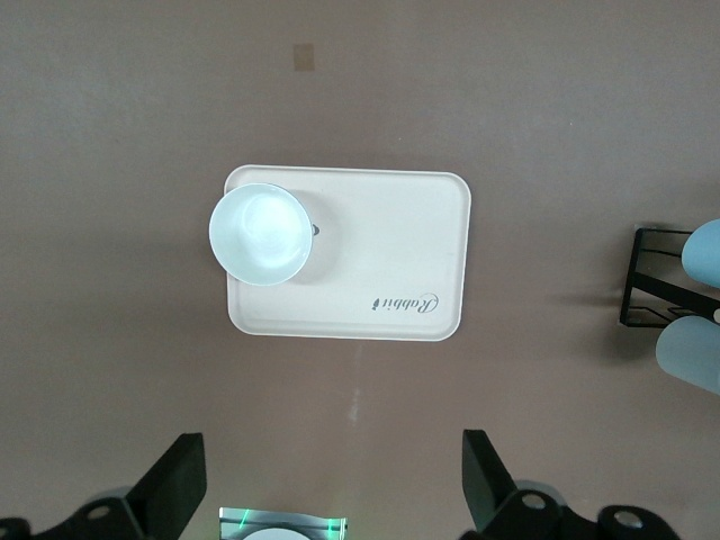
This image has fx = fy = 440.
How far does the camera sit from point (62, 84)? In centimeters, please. 52 centimeters
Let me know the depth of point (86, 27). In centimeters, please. 51 centimeters
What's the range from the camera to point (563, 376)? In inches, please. 24 inches
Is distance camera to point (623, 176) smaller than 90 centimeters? yes
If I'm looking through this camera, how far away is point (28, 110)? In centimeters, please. 53 centimeters
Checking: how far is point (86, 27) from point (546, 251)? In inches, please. 24 inches
